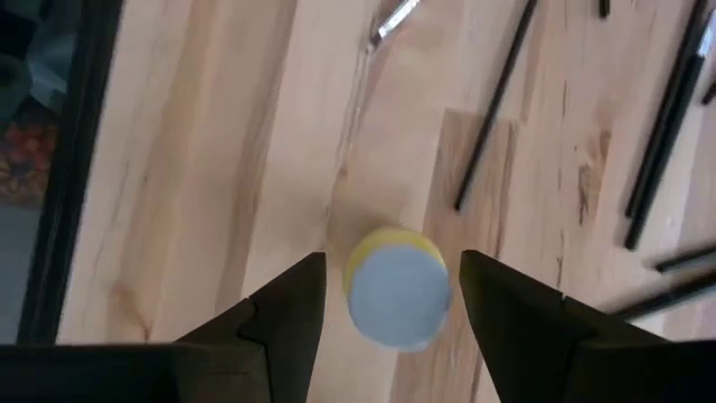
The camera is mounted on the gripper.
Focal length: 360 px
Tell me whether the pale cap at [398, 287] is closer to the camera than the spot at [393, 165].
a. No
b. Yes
b
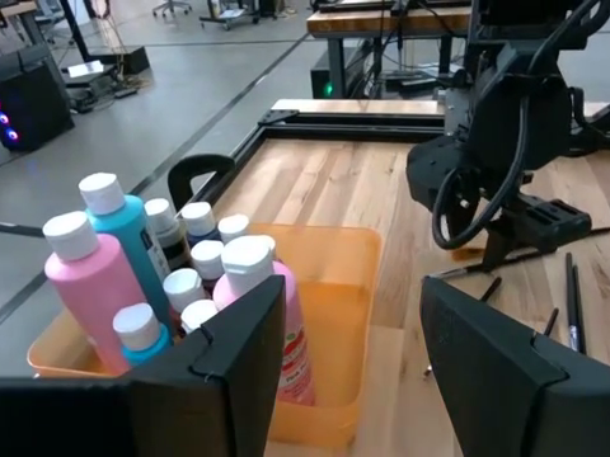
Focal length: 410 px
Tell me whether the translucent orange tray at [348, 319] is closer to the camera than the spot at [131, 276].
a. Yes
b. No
b
